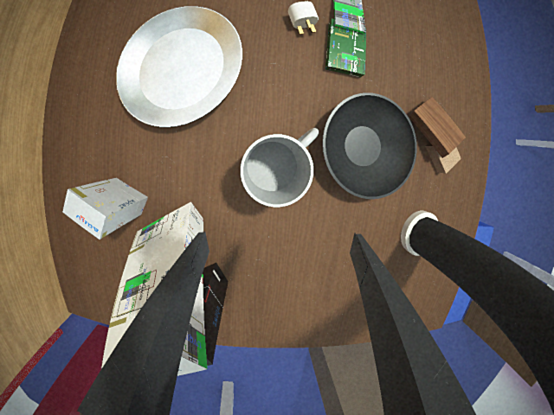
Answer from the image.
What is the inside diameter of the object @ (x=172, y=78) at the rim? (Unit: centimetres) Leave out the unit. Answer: 21.3
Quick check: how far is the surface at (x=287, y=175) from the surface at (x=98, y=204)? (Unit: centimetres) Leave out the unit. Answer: 28.6
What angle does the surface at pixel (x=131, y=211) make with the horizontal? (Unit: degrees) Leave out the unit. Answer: 90
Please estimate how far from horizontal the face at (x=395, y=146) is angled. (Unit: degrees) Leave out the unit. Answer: 36
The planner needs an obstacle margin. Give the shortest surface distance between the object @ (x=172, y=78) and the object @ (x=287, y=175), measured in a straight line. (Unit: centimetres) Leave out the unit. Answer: 8.3
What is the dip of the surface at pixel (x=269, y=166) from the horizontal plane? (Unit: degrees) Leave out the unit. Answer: 0
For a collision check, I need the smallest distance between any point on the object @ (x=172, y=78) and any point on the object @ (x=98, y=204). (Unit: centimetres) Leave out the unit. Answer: 11.3
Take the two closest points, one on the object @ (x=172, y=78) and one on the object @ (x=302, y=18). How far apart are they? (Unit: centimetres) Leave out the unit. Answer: 9.2
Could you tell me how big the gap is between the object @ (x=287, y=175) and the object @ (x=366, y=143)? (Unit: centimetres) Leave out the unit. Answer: 1.4
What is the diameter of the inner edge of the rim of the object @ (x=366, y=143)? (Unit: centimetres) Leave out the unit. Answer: 16.1
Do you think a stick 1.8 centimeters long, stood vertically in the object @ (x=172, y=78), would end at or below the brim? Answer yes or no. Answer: Yes
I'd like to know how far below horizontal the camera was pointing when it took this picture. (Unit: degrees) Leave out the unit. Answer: 77
